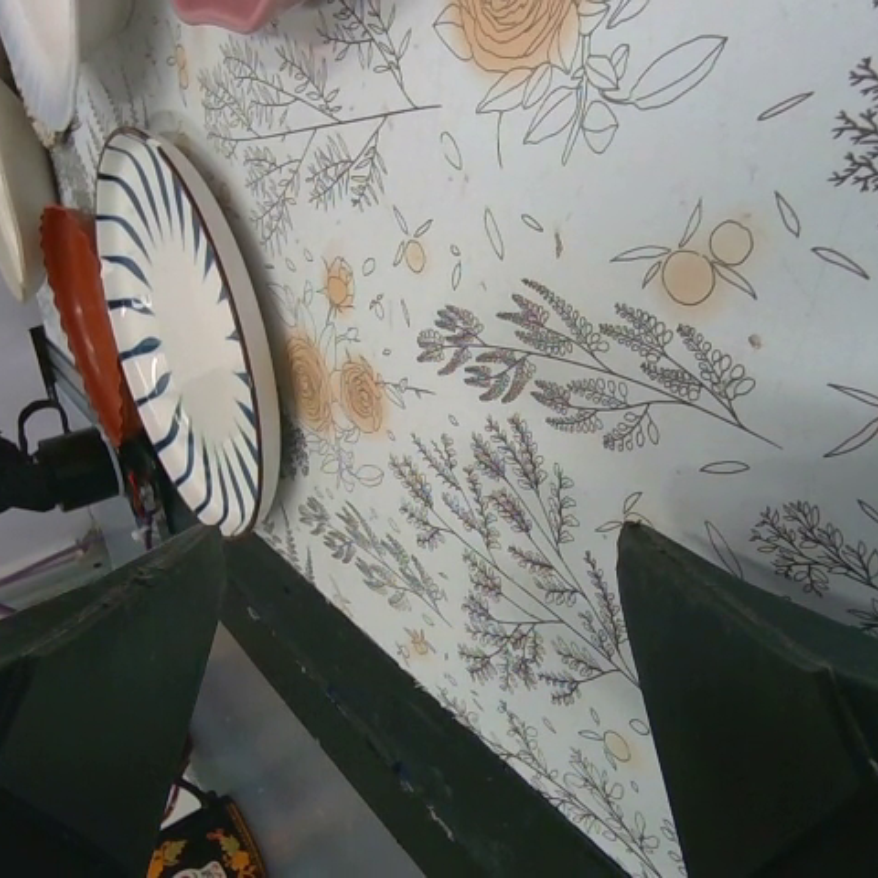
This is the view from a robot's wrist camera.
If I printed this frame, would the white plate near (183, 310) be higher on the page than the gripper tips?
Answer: yes
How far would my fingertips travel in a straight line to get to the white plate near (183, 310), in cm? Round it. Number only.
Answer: 26
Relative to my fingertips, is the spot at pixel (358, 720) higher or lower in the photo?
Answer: lower
